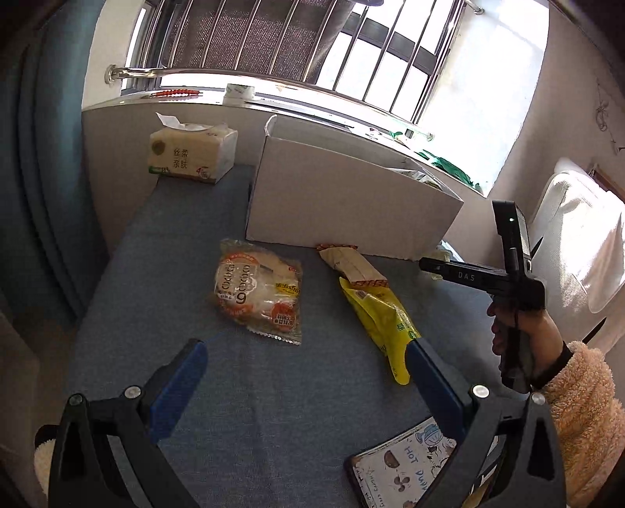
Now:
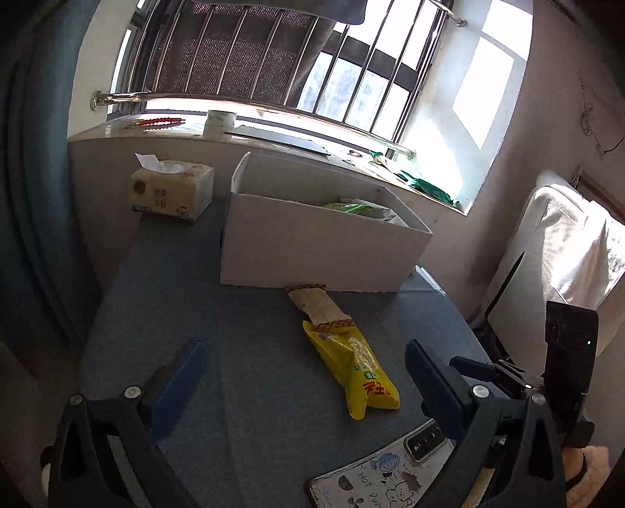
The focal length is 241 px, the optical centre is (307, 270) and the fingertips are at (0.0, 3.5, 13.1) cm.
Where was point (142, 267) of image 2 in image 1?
[160, 223]
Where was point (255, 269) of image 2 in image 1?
[286, 223]
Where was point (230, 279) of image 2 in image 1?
[257, 235]
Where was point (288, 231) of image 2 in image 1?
[321, 182]
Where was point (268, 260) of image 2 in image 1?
[302, 214]
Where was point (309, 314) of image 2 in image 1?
[344, 271]
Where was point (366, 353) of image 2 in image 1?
[403, 317]
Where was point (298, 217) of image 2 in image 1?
[332, 167]
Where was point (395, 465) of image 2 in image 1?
[440, 438]
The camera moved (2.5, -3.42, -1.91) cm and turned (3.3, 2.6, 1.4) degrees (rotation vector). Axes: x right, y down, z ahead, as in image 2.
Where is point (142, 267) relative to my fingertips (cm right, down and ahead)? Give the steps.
In image 1: (160, 223)
Lens distortion: too large to triangulate
Depth by eye: about 25.7 cm
Right of the camera: about -21.3 cm
Down from the camera: about -0.5 cm
From the fingertips = (right, down, depth) - fingertips = (-21.3, -0.5, 25.7) - (0.0, 3.5, 13.1) = (-21.3, -4.0, 12.6) cm
Between the fingers? no
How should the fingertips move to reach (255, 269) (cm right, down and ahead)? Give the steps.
In image 1: (286, 223)
Lens distortion: small
Without the rotation = (286, 223) rotated by (-3.3, -2.6, -1.4) degrees = (274, 238)
Shift in y = 238 - 269 = -31 px
Pixels from centre = 238 - 270 = -32 px
Depth = (focal length * move down - pixels from centre * move ahead) / shift = (241 * (-3.42) - (-32) * (-1.91)) / (-31) = (-824.22 - 61.12) / (-31) = -885.34 / (-31) = 28.6 cm
Right of the camera: about -6.3 cm
Down from the camera: about -0.2 cm
From the fingertips = (right, down, depth) - fingertips = (-6.3, -0.2, 28.6) - (0.0, 3.5, 13.1) = (-6.3, -3.7, 15.5) cm
Between the fingers? no
